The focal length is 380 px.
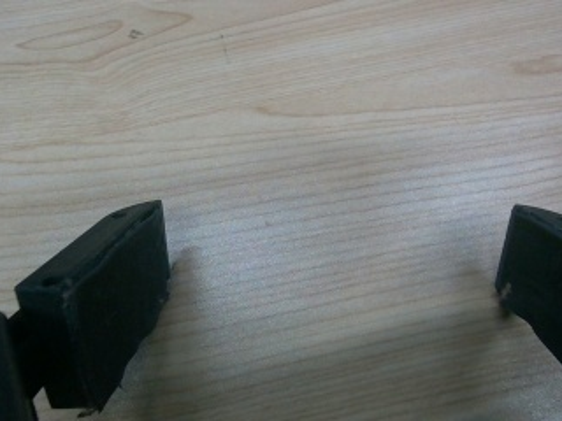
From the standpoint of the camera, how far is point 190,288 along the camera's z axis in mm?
113

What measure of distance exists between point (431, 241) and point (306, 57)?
8.1cm

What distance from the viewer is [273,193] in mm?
123

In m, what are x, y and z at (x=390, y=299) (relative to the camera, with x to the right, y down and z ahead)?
(0.033, 0.026, 0.111)

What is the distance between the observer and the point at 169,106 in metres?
0.135

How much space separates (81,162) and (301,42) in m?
0.089

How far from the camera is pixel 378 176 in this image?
12.3 centimetres

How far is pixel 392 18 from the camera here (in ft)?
0.484

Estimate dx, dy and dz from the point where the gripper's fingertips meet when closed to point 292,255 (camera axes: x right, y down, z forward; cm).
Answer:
(-1.2, 0.7, 0.4)

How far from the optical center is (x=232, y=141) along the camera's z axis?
13.0 centimetres

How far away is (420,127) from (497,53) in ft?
0.154

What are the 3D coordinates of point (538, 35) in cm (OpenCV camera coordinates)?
(10.0, -6.8, 14.2)

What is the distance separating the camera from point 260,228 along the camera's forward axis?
119 millimetres

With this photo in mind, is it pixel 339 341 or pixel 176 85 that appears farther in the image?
pixel 176 85

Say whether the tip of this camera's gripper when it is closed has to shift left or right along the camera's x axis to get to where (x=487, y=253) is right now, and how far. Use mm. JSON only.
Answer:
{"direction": "right", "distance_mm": 48}

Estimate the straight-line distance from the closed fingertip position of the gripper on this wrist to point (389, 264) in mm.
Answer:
20

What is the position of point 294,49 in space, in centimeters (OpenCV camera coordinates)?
(0.5, -6.1, 14.3)

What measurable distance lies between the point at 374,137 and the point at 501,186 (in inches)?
1.74

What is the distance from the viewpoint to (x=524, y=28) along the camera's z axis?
0.472 ft

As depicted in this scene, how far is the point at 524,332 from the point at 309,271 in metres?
0.060

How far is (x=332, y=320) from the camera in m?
0.110

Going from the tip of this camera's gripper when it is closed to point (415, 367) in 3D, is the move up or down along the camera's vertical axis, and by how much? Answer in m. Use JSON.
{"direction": "down", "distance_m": 0.038}

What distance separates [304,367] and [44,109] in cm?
12.4
